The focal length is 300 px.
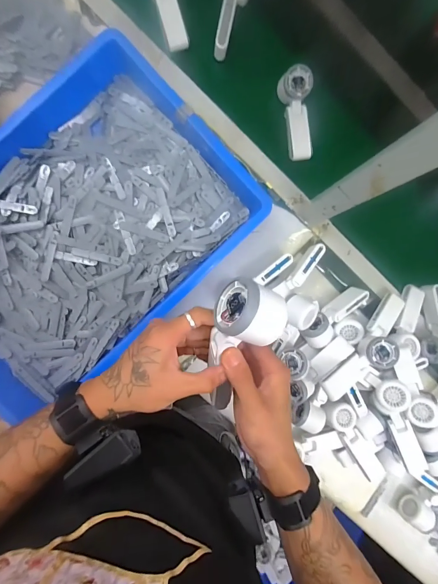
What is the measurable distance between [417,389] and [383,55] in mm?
699

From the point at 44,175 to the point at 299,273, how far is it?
509mm

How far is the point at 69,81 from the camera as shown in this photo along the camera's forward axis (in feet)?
1.695

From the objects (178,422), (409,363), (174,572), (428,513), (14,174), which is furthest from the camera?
(428,513)

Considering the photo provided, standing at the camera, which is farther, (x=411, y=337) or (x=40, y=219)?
(x=411, y=337)

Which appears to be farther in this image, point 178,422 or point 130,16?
point 130,16

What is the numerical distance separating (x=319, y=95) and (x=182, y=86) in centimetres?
30.8

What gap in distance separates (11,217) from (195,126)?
358 millimetres

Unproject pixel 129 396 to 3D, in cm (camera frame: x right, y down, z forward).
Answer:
(-8.8, 10.2, 29.8)

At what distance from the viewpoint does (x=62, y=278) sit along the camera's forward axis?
0.564m

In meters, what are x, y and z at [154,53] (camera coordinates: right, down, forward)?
(-0.128, -0.471, 0.603)

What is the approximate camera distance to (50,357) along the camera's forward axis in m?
0.599

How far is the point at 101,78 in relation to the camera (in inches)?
22.11

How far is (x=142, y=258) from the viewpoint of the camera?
1.892 ft

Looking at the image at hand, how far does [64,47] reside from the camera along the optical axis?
0.582 metres

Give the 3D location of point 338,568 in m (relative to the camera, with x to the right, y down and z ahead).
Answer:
(0.120, 0.279, 0.307)

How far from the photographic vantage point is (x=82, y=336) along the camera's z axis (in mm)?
587

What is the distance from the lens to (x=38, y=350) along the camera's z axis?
0.592 meters

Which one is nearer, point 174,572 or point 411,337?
point 174,572

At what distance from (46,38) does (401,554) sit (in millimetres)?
1312

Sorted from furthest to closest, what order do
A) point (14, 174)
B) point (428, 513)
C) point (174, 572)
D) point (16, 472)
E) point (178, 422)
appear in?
point (428, 513), point (14, 174), point (178, 422), point (16, 472), point (174, 572)

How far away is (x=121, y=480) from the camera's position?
0.302 metres

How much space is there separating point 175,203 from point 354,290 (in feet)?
1.325
